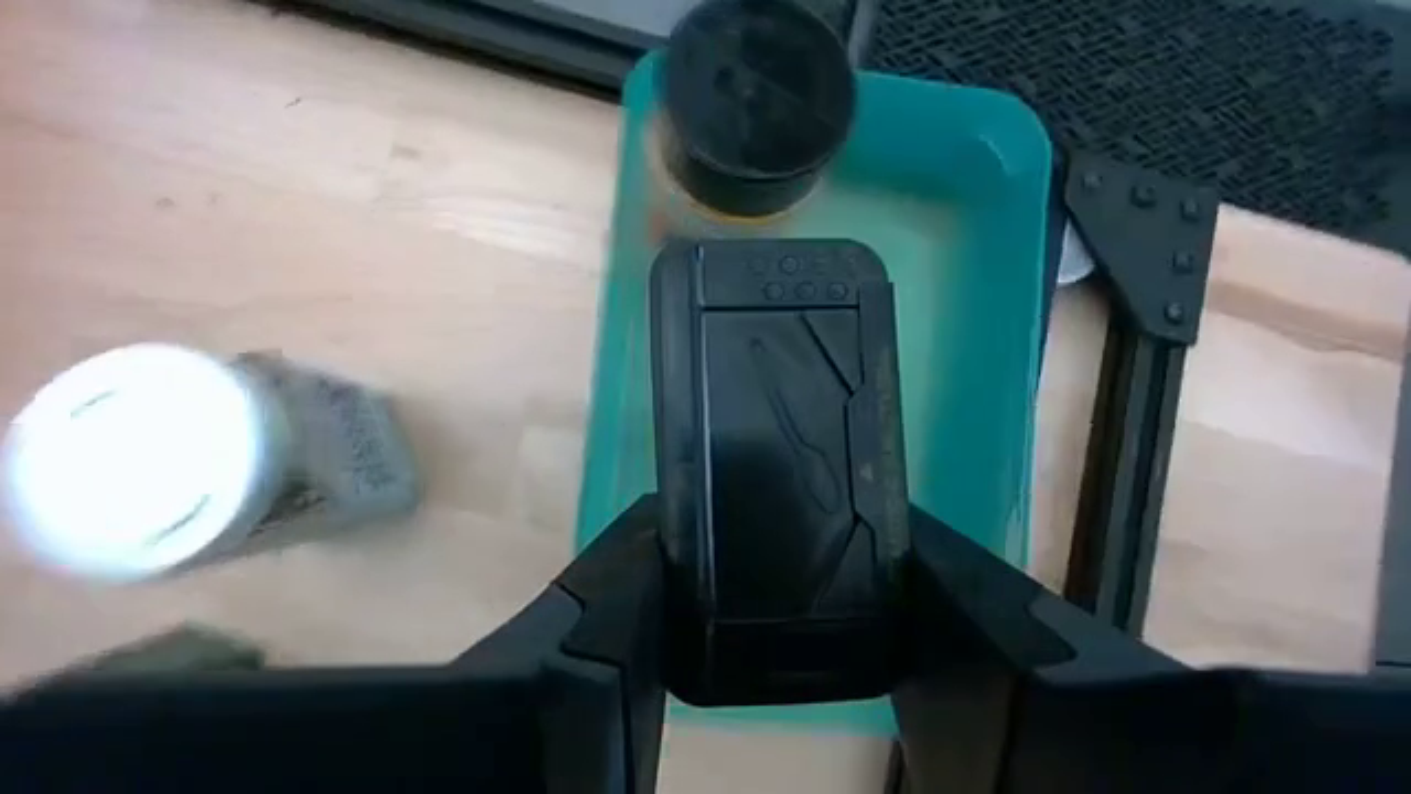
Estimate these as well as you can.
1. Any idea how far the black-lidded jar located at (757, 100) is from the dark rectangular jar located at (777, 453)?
About 96 mm, straight-line.
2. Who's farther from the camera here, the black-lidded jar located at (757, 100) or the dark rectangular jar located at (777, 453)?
The black-lidded jar, by depth.
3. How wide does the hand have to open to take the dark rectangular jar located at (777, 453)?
About 30 mm.
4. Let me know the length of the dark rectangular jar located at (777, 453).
About 56 mm.
